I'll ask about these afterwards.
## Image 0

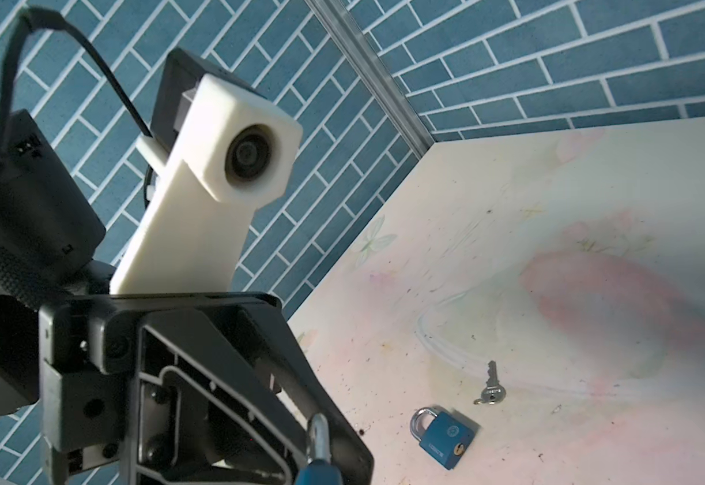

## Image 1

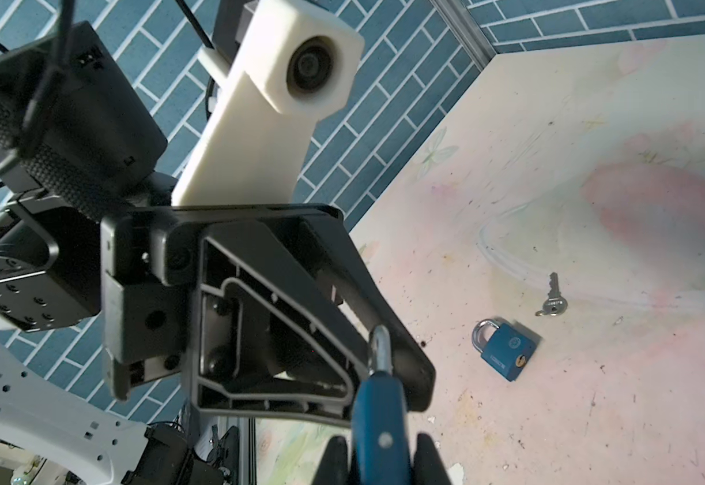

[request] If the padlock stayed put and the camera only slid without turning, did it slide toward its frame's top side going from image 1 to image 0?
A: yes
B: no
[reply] A: yes
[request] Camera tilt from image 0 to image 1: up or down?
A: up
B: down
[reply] B: down
